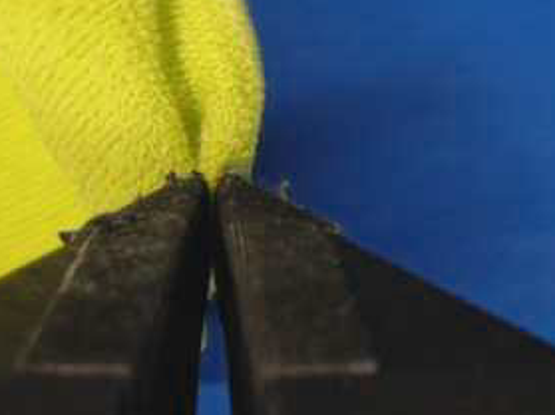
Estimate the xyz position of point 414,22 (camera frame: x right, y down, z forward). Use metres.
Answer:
(0.030, -0.041, 0.285)

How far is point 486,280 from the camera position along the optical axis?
0.265m

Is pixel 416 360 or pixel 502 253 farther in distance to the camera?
pixel 502 253

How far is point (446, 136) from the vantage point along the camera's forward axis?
276 millimetres

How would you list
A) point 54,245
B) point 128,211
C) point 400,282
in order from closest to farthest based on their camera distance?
point 400,282, point 128,211, point 54,245

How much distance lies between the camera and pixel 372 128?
27.5 centimetres

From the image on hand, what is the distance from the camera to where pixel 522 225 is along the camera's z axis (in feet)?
0.886

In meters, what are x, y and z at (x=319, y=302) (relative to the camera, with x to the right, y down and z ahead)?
(0.003, 0.008, 0.105)

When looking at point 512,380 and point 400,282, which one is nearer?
point 512,380

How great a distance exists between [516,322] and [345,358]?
0.577 feet

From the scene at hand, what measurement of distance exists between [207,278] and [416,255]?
4.74 inches

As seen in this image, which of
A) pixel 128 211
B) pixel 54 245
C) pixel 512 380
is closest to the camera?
pixel 512 380

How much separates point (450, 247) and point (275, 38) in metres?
0.059

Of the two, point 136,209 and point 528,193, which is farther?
point 528,193

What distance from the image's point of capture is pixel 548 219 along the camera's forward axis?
10.68 inches

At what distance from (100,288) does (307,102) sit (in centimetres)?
17.1

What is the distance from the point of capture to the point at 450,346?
0.094 m

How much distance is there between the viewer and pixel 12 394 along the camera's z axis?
0.086 metres

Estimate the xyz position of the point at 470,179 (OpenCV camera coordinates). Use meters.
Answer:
(0.040, -0.006, 0.273)

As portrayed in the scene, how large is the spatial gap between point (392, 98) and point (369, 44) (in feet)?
0.045

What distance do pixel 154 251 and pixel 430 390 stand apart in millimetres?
43

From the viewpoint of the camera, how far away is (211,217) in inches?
5.71

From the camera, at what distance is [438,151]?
27.4cm
